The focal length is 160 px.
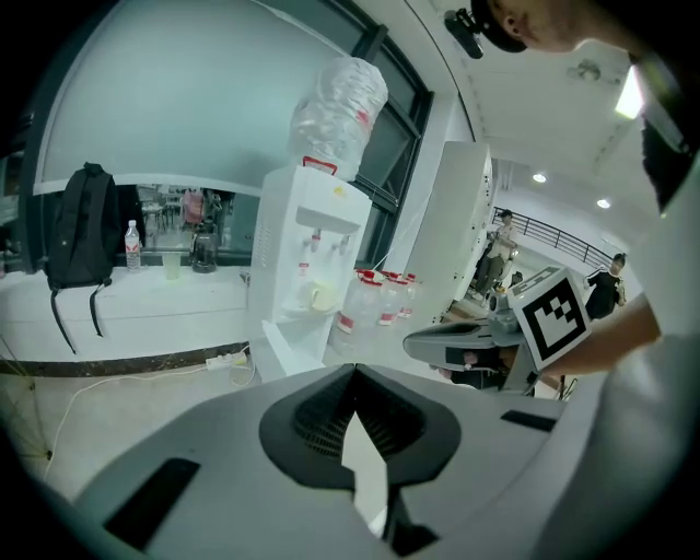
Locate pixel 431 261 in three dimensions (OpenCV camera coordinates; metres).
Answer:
(0.706, -0.165, 1.382)

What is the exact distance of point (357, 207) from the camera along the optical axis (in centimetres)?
50.9

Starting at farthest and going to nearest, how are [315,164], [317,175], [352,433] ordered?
[352,433] > [315,164] > [317,175]

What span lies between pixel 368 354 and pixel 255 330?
74.5cm

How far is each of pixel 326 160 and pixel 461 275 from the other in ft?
5.80

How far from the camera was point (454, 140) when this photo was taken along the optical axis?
1213 millimetres

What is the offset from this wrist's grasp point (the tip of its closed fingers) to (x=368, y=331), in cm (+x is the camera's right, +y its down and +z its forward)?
(9.2, 26.8, 89.0)

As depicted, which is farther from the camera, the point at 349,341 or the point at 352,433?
the point at 349,341

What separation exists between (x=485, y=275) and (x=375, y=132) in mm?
3064

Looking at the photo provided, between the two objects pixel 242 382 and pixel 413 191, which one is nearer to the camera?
pixel 242 382

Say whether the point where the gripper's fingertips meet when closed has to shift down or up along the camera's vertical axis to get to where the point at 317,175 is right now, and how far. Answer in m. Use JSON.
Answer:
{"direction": "up", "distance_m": 0.323}

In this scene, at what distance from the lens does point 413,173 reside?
4.750 ft

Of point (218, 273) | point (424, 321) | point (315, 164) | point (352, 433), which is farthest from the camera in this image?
point (424, 321)

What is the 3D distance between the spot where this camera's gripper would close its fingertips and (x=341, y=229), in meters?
0.48

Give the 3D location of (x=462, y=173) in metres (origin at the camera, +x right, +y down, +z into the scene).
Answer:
(0.965, -0.941, 1.141)

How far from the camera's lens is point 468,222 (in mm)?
1150

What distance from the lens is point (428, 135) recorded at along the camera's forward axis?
1288 mm

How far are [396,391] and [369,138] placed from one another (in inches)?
26.92

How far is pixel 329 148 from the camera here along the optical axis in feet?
1.31

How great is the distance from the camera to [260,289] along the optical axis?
1.703 ft

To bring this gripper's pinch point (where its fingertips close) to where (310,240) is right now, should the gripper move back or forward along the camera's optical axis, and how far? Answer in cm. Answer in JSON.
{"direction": "forward", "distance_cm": 37.3}

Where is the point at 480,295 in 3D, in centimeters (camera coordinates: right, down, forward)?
(253.1, 30.3, 276.9)

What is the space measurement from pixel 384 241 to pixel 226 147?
151.5 centimetres

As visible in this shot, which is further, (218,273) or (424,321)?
(424,321)

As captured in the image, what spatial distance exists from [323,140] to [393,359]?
4.079 feet

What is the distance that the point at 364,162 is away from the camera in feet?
4.08

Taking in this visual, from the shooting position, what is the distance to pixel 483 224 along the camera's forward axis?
1.68 m
